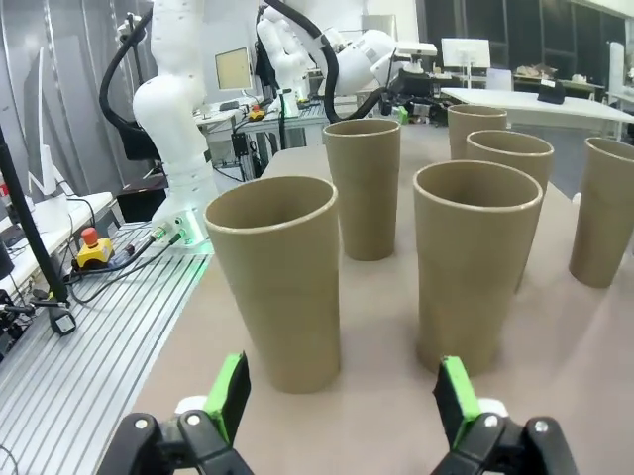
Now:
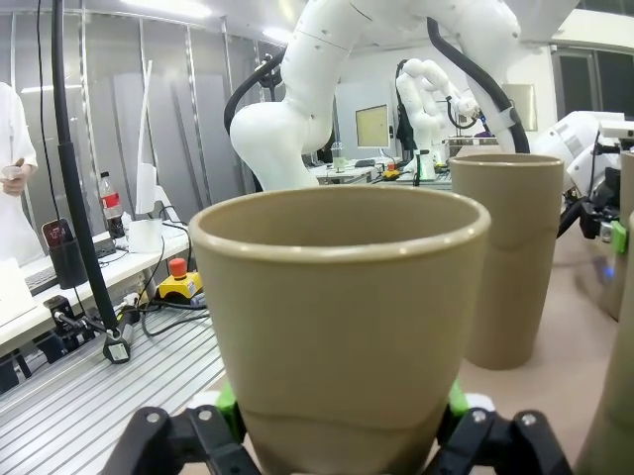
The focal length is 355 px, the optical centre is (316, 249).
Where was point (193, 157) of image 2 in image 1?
[58, 125]
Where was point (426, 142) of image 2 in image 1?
[288, 81]
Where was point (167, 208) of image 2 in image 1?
[61, 183]
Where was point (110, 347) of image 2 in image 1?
[57, 321]
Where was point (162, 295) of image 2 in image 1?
[81, 265]
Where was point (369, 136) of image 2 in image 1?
[230, 78]
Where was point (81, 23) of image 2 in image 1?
out of view
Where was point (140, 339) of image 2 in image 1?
[76, 308]
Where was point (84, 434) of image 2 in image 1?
[67, 402]
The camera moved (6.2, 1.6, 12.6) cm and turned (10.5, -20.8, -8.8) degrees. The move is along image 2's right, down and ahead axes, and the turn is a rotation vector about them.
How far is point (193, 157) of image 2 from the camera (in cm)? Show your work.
Match in image 1: (58, 125)
Lens distortion: too large to triangulate
Depth: about 355.7 cm
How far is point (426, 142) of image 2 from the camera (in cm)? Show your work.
Match in image 1: (288, 81)
Lens distortion: too large to triangulate
Depth: about 210.7 cm
